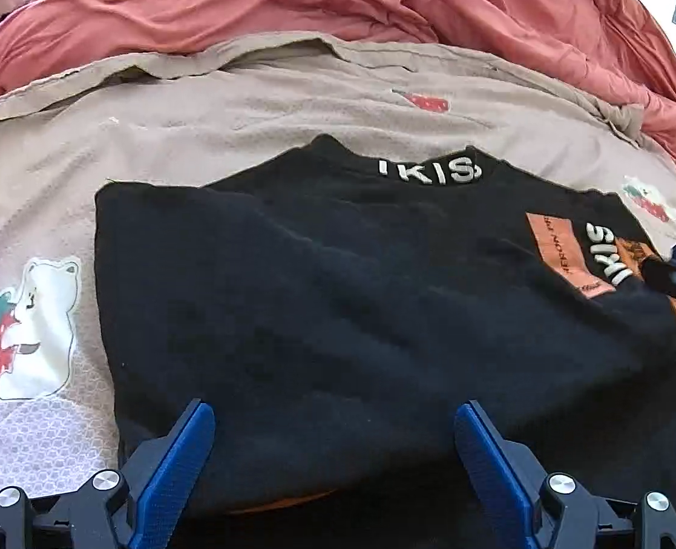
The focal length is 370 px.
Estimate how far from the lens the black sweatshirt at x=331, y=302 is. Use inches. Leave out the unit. 5.2
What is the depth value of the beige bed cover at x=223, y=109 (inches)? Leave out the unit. 11.4
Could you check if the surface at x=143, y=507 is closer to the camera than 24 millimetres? no
